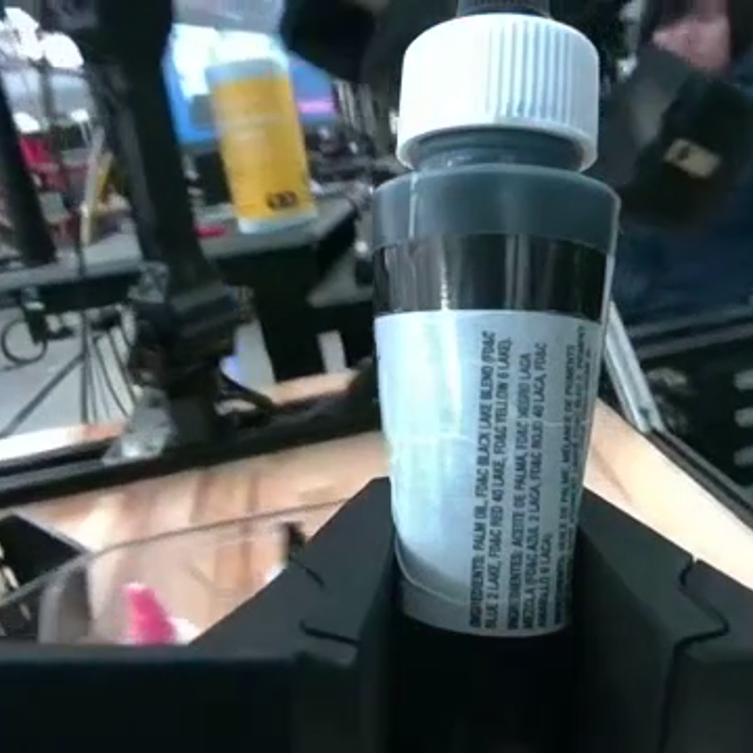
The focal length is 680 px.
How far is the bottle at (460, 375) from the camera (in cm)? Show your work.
Real size ≈ 2.7 cm
Endpoints: (379, 375), (597, 375)
Apparent size = 597 − 379 = 218 px
Depth = focal length × real size ÷ apparent size = 680 × 2.7 ÷ 218 = 8.4 cm
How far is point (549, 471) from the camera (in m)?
0.079
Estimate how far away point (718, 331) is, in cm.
67.0
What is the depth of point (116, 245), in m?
0.968
